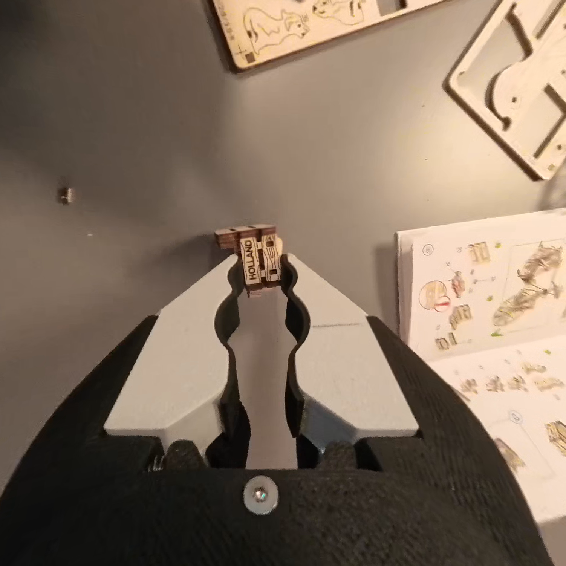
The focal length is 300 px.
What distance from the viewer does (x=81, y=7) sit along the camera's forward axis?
5.16 inches

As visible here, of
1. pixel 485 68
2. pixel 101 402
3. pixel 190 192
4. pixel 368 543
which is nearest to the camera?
pixel 368 543

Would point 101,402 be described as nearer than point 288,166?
Yes

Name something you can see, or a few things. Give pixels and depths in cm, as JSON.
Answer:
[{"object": "worktop", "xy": [58, 99], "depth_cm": 13.5}, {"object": "small wooden crate", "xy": [260, 262], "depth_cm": 13.4}]

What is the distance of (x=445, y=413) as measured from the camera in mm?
69

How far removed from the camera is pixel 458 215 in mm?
194

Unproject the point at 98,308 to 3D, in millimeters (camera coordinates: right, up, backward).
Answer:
(-99, -14, -156)

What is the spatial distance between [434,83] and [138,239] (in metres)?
0.183

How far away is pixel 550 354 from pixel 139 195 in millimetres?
278

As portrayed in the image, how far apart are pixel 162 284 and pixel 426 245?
0.484 ft

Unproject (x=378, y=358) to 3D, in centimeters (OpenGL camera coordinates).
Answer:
(2.5, -2.0, -8.2)

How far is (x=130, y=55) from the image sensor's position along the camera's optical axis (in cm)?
13.9

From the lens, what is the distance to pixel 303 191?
6.67 inches

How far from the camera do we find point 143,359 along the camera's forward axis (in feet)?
0.257

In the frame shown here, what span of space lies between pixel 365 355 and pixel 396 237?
12.3 centimetres

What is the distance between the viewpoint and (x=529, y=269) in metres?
0.195

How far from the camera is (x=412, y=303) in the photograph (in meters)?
0.184

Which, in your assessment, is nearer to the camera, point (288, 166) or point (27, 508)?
point (27, 508)
